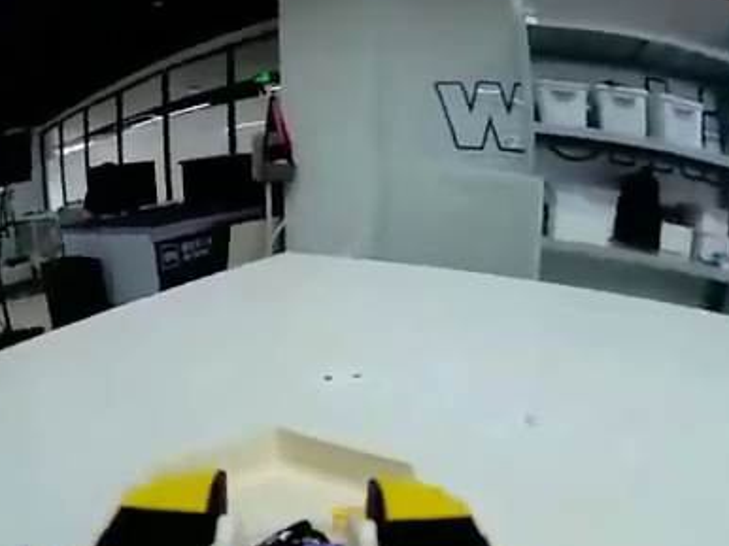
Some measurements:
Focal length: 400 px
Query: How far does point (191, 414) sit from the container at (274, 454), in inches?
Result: approximately 4.8 in
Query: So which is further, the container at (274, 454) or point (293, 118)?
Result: point (293, 118)
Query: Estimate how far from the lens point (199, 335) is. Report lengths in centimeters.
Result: approximately 54.8 cm
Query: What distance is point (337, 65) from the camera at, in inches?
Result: approximately 91.5 in
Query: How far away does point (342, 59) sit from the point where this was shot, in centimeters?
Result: approximately 230.4 cm
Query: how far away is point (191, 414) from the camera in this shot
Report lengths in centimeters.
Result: approximately 35.4 cm
